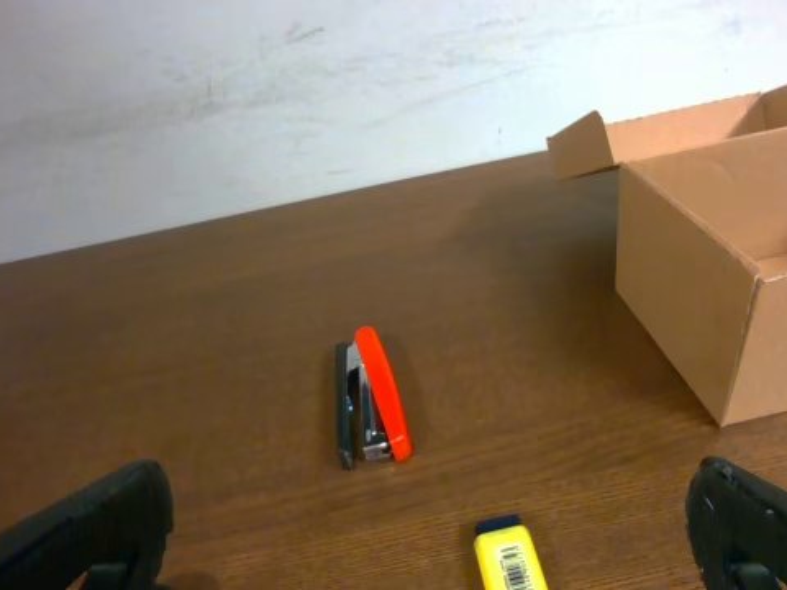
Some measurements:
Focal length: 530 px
| lateral correction for the orange stapler | Left |
